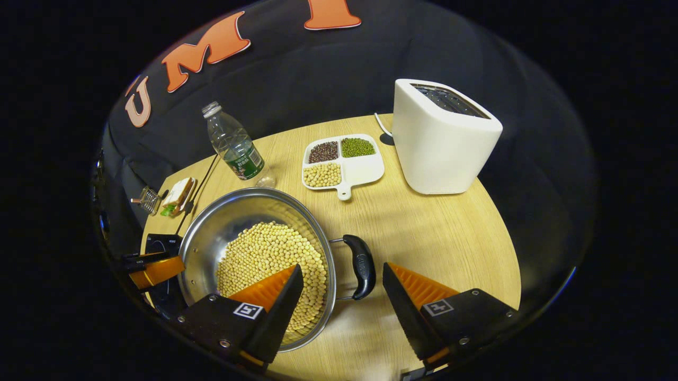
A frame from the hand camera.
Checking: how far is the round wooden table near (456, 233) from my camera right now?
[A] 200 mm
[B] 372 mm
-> A
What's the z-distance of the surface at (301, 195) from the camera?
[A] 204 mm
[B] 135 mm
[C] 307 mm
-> C
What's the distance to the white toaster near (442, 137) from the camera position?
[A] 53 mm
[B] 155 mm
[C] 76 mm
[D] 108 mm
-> B
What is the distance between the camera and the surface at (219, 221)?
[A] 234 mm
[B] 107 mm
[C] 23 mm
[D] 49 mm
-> A
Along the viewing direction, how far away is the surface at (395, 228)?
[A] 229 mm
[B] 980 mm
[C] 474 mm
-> A
